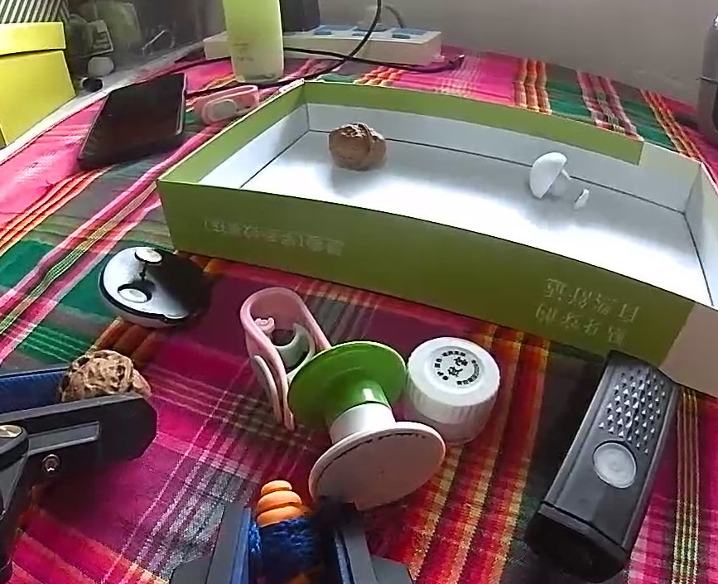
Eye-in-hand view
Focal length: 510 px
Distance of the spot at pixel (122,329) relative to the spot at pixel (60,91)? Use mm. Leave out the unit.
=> 445
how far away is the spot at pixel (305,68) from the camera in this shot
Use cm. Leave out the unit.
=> 47.0
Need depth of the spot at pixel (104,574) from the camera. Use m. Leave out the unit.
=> 0.107
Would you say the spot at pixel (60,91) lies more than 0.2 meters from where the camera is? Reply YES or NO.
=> YES
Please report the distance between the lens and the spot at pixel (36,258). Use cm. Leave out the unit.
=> 22.6
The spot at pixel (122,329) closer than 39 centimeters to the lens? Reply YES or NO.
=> YES
